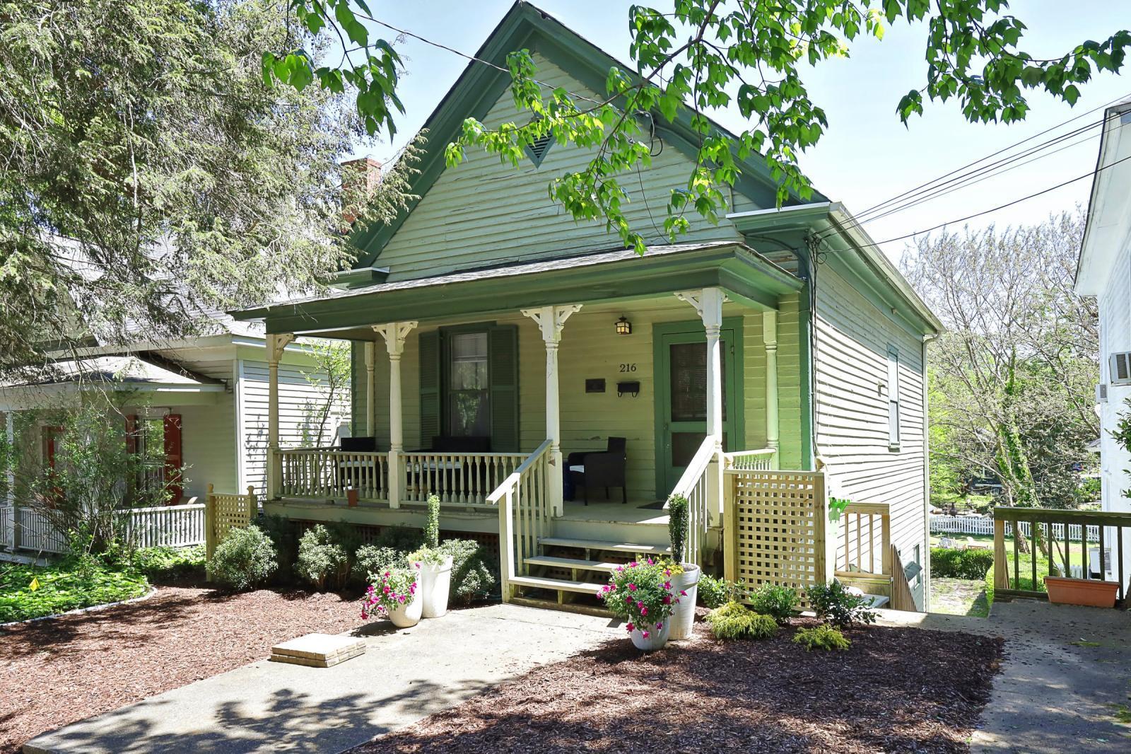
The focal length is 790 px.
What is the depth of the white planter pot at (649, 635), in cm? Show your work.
Edges: (630, 637), (670, 625)
Real span ≈ 34.3 cm
Span in the image = √((670 − 630)² + (637 − 625)²) = 42 px
Distance = focal length × real span ÷ span in the image = 790 × 34.3 ÷ 42 = 645.2 cm
